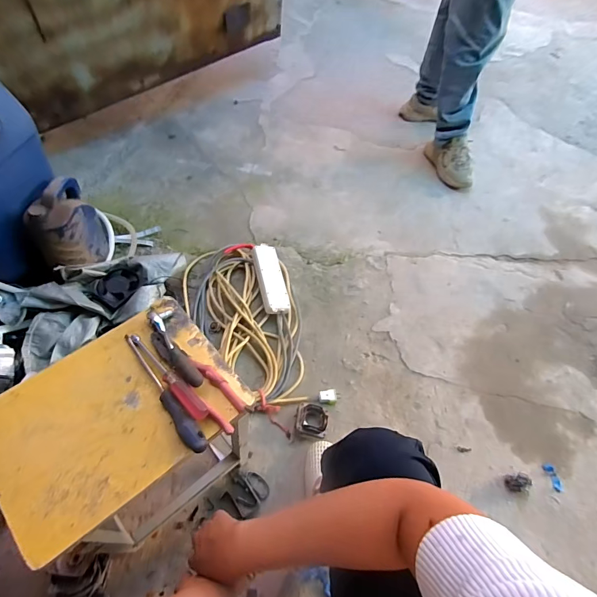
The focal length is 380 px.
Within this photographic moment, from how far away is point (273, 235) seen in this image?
1.36 metres

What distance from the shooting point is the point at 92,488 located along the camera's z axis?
432 mm

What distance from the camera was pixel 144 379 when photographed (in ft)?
1.72

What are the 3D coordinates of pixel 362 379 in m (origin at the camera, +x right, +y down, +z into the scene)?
(0.173, 0.232, 1.052)

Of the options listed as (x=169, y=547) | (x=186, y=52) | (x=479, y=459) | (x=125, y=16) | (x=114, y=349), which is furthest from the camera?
(x=186, y=52)

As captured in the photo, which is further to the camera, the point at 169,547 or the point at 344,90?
the point at 344,90

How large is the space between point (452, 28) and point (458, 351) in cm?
108.5

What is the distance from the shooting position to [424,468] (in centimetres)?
45.7

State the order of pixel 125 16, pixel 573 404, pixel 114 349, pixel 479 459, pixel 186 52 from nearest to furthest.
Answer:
pixel 114 349, pixel 479 459, pixel 573 404, pixel 125 16, pixel 186 52

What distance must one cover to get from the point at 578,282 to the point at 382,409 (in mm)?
826

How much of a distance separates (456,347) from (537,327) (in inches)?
10.58

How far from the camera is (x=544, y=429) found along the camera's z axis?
102.0cm

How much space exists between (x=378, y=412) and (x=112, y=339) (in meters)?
0.71

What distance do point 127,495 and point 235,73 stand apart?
1.87 meters

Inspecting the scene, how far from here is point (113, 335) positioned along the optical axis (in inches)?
21.76

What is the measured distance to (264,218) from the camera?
4.577 ft

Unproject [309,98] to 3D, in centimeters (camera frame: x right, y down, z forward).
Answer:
(3.7, -89.0, 182.0)

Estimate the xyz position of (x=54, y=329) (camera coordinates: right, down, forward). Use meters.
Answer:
(-0.635, 0.084, 0.921)

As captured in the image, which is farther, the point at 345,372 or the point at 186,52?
the point at 186,52

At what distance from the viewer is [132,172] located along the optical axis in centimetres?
143.5

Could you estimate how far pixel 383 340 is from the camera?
3.703 feet

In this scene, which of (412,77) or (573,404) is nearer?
(573,404)

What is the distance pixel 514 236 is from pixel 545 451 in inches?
31.74
